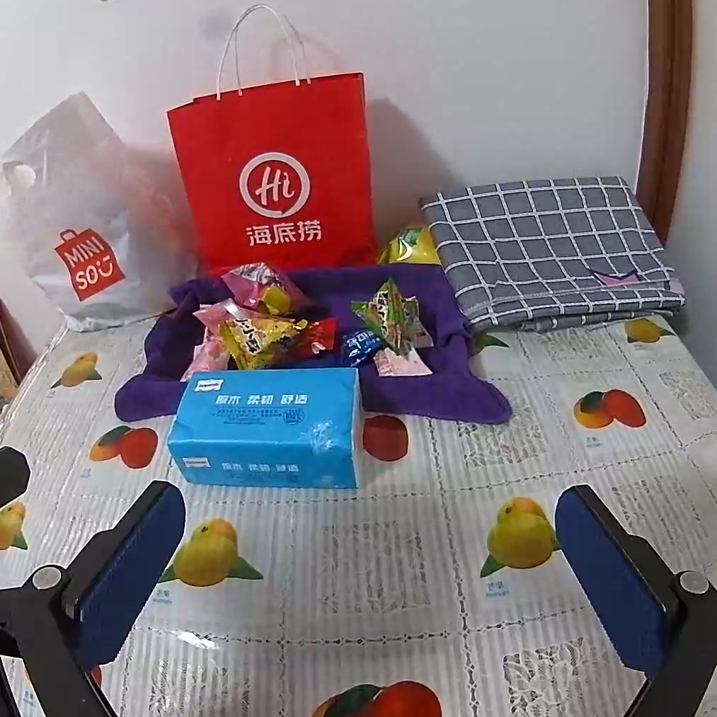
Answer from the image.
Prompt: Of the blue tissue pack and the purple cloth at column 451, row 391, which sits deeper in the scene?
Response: the purple cloth

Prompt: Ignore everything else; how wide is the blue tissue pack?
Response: 10 cm

